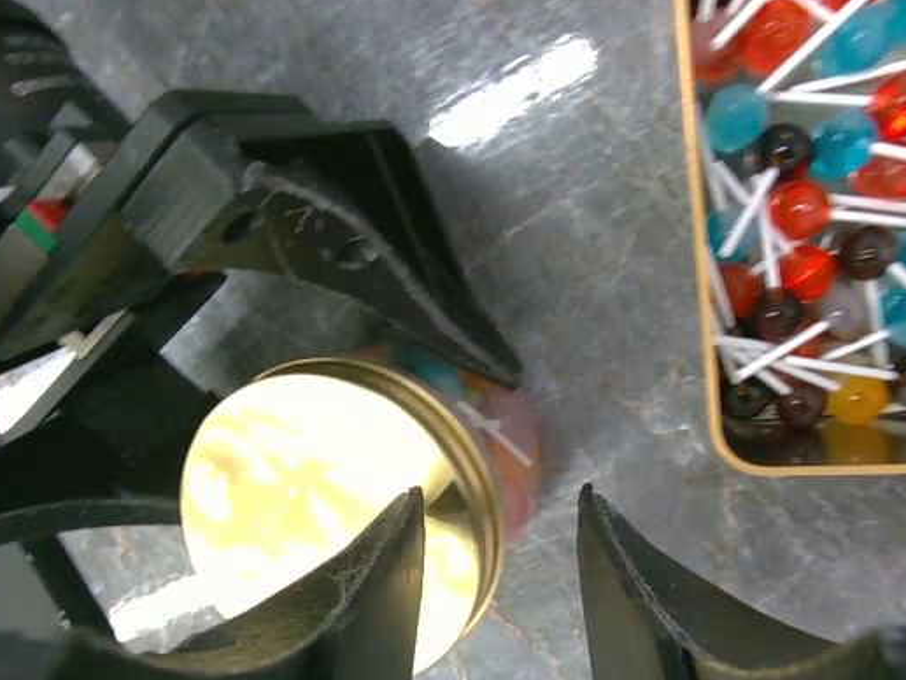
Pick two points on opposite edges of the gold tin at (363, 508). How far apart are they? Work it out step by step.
True size ≈ 8.2 cm
Opposite edges: (187, 456), (503, 549)
Size in the image = √((503 - 187)² + (549 - 456)²) = 329 px
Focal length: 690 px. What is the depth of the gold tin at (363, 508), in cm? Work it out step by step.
Depth = focal length · true size / size in the image = 690 · 8.2 / 329 = 17.2 cm
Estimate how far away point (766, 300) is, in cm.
17.1
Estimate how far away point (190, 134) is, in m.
0.10
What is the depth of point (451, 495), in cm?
15.1
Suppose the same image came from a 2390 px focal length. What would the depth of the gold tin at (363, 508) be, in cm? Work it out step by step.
Depth = focal length · true size / size in the image = 2390 · 8.2 / 329 = 59.6 cm
